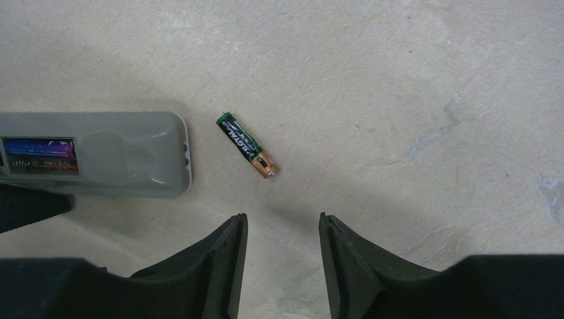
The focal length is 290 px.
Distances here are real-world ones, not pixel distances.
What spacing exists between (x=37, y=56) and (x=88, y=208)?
0.320 ft

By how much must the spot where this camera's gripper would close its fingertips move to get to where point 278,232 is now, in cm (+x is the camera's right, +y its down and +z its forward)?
(-0.4, 1.7, 3.0)

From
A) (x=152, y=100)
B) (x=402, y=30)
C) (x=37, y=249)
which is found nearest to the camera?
(x=402, y=30)

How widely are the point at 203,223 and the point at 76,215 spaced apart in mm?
90

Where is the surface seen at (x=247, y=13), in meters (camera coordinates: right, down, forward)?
(-0.021, -0.079, 0.151)

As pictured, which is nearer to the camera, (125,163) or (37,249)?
(125,163)

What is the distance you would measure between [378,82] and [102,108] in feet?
0.53

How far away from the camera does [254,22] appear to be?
15.2 cm

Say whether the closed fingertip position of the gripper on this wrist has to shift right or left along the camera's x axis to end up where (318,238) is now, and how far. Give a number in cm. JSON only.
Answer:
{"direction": "right", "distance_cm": 2.1}

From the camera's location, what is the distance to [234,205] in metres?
0.18

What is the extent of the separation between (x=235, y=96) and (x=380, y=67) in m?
0.08

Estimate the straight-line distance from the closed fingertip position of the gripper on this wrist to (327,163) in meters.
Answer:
0.04

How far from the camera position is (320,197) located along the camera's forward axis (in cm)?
17.0

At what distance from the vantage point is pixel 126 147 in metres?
0.15

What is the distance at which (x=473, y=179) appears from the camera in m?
0.16

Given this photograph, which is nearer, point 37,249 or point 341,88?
point 341,88

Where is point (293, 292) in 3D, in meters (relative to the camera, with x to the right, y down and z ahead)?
(0.004, 0.084, 0.187)

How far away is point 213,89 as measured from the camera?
162 mm

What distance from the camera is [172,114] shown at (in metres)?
0.16

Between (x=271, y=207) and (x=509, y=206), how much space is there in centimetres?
13.4

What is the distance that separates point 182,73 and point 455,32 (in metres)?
0.14

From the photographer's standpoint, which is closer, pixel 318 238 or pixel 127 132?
pixel 127 132

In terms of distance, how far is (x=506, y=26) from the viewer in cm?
13.9

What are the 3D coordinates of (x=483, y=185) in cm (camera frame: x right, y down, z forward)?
(10.8, 1.2, 15.7)

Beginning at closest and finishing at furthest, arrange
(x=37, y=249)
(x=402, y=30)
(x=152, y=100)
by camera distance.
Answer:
(x=402, y=30) < (x=152, y=100) < (x=37, y=249)

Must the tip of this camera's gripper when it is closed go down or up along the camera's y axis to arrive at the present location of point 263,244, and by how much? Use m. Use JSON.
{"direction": "down", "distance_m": 0.025}

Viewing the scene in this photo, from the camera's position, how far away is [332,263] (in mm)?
119
